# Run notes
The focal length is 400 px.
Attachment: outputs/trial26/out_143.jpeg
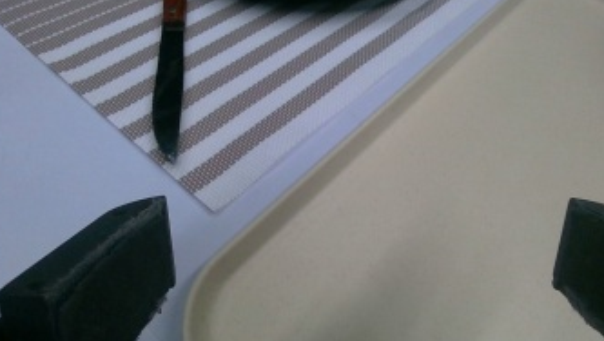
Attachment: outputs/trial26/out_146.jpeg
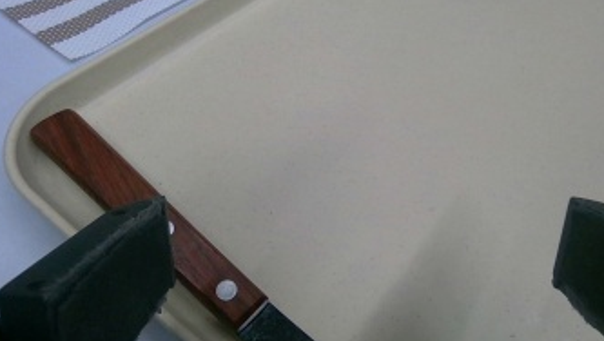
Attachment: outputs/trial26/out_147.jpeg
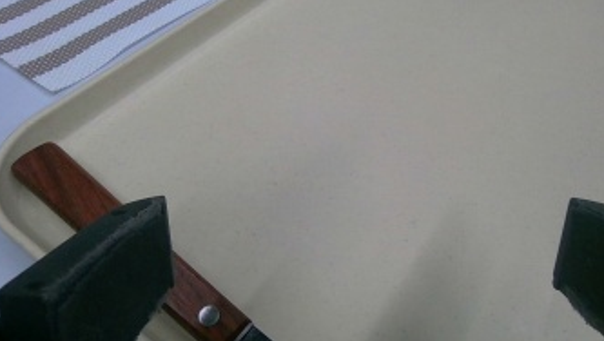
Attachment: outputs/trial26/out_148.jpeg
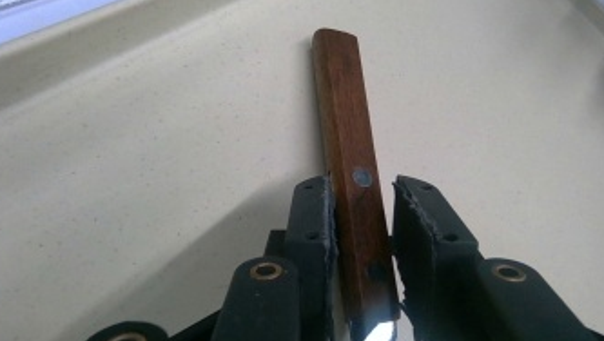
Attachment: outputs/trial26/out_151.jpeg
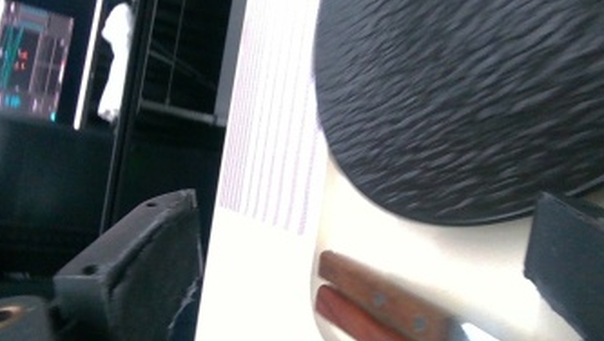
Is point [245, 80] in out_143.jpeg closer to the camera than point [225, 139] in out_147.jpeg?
no
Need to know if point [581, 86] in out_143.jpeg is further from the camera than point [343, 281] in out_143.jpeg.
yes
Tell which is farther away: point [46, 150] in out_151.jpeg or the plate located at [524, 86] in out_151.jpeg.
point [46, 150] in out_151.jpeg
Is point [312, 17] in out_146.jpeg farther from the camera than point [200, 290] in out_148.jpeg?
yes
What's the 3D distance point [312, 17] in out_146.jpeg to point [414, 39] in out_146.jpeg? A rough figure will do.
2 in
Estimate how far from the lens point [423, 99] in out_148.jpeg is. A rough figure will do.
6 in
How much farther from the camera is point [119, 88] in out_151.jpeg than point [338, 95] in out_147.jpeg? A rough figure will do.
36 in
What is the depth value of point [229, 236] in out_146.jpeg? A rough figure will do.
5 in
